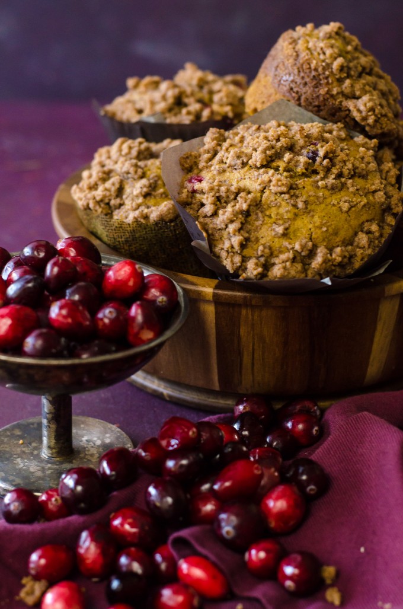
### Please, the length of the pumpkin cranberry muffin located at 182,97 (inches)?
~2.9 inches

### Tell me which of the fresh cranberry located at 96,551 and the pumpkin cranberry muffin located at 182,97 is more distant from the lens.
The pumpkin cranberry muffin

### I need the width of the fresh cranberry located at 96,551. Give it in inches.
~0.6 inches

